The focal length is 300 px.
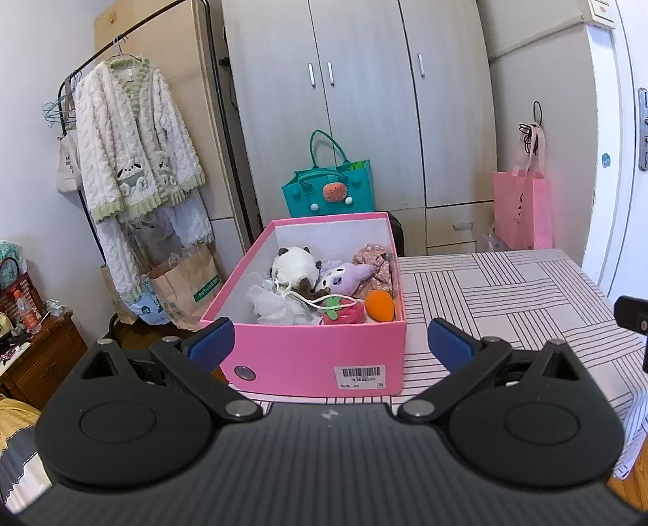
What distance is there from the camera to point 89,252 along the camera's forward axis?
1.283m

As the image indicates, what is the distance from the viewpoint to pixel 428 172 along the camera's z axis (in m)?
1.175

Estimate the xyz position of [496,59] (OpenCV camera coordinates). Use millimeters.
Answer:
(708, -803, 935)

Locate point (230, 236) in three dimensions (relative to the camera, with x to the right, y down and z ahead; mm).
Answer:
(-487, -70, 1467)

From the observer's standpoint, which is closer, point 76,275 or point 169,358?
point 169,358

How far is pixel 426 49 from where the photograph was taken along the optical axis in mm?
956

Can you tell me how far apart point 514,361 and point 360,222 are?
0.442m

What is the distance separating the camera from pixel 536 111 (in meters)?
0.739

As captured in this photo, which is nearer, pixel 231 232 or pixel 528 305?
pixel 528 305

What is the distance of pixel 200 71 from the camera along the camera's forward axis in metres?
1.090

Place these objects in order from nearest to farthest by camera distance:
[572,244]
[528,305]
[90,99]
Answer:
[528,305] → [572,244] → [90,99]

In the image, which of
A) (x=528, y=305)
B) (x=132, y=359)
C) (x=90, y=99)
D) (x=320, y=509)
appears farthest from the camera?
(x=90, y=99)

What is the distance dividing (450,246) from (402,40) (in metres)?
0.921

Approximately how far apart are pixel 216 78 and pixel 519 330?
52.95 inches

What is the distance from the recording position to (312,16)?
920 millimetres

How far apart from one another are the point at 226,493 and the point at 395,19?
1316 millimetres

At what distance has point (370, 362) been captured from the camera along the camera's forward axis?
10.85 inches

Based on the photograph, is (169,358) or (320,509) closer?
(320,509)

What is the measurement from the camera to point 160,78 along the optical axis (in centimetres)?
100.3

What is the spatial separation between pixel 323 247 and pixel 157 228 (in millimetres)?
1259

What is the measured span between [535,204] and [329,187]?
2.186 feet

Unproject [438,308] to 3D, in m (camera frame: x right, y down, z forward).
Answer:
(0.165, 0.088, 0.427)

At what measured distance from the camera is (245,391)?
1.081ft
